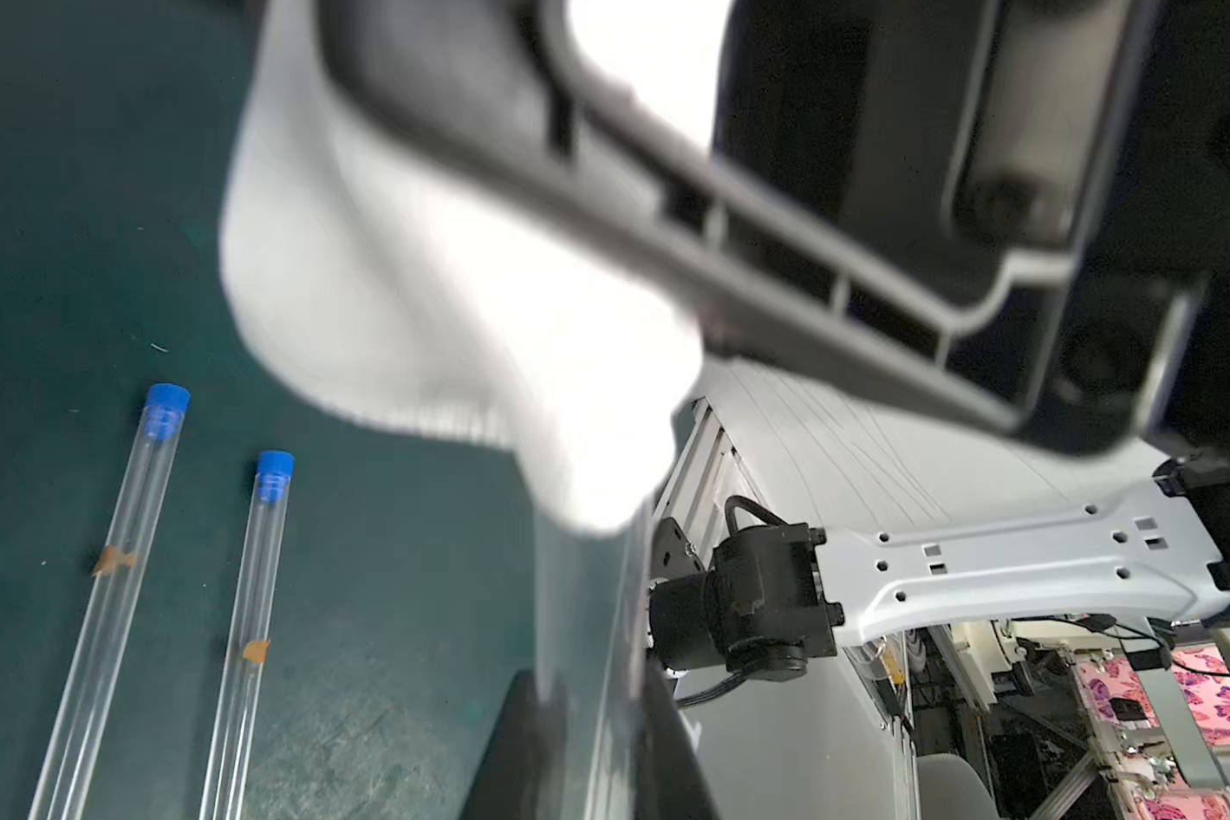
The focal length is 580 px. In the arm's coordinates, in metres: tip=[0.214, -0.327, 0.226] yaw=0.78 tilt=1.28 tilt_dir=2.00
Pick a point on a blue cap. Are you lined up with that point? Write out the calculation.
Blue cap: at (168, 400)
Spot straight below the gripper: (137, 791)
Offset right in the picture ≈ -0.045 m (measured in the arm's xy plane; from this camera angle, the point appears right of the landing spot)
Offset up in the picture ≈ 0.130 m
Picture right, in the arm's axes = (cos(yaw), sin(yaw)) = (cos(0.78), sin(0.78)) = (0.711, 0.703)
Picture up, in the arm's axes = (-sin(yaw), cos(yaw)) = (-0.703, 0.711)
Move = offset right × picture right + offset up × picture up = -0.045 × (0.711, 0.703) + 0.130 × (-0.703, 0.711) = (-0.123, 0.061) m
Goal = tip + move = (0.214, -0.327) + (-0.123, 0.061) = (0.091, -0.266) m
Length of the move = √((-0.123)² + 0.061²) = 0.137 m
Lined up (within 0.02 m)? 0.137 ≥ 0.02, so no
